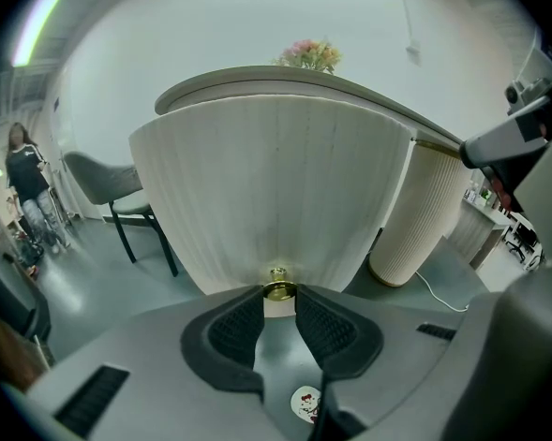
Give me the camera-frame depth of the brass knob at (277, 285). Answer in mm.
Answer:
101 millimeters.
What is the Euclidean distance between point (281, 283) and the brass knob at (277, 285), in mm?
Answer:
3 millimeters.
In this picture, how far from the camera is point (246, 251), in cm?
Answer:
10.4 centimeters.
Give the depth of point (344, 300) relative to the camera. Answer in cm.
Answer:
6.8 centimeters.
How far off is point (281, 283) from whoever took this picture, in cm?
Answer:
10.1 centimeters.
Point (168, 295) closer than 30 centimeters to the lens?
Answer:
Nope.
